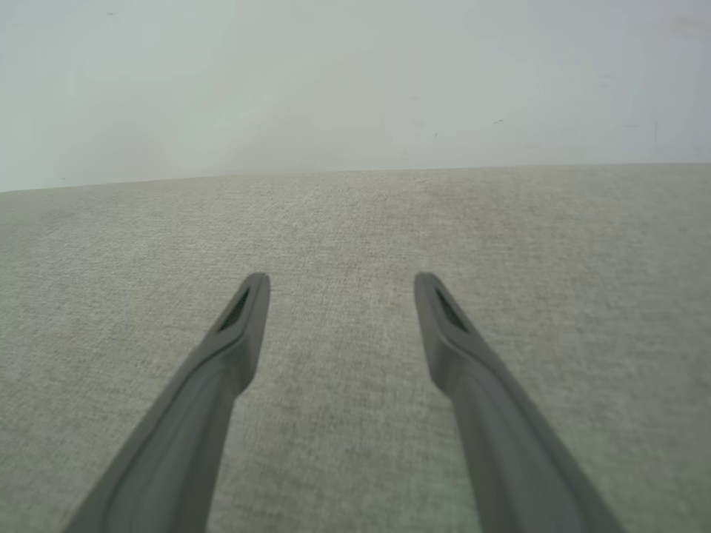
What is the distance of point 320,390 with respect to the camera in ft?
0.400

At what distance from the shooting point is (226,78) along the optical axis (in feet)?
1.522

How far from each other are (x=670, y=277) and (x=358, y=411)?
13.6cm

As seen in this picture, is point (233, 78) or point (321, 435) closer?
point (321, 435)

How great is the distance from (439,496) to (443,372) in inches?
1.38

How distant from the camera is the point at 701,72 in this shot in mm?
354

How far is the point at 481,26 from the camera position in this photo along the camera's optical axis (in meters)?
0.373

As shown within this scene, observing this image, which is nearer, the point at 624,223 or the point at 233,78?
the point at 624,223

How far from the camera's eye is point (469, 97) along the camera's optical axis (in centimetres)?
41.6

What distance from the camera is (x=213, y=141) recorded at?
1.723 ft

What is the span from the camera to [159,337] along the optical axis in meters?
0.150

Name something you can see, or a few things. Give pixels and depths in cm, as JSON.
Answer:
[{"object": "pale wall", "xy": [338, 81], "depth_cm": 43.6}]

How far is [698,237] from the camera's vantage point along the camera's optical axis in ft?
0.552

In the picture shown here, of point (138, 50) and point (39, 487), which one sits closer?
point (39, 487)

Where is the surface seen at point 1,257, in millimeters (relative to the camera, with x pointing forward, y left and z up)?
(233, 247, 6)

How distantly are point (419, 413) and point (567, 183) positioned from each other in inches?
7.39

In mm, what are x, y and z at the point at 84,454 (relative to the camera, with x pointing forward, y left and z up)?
(111, 88, -62)

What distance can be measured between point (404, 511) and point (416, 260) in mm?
106
